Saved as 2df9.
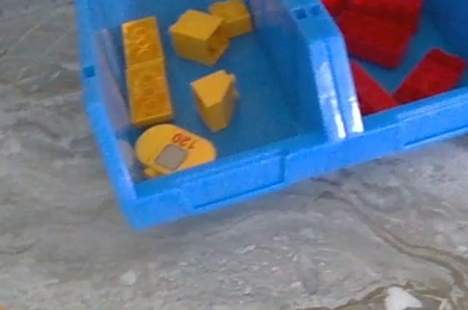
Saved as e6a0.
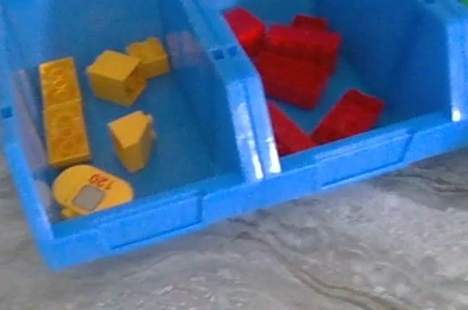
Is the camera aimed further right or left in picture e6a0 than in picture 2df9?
right
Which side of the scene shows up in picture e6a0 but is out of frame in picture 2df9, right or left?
right
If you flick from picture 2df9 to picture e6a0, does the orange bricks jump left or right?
left
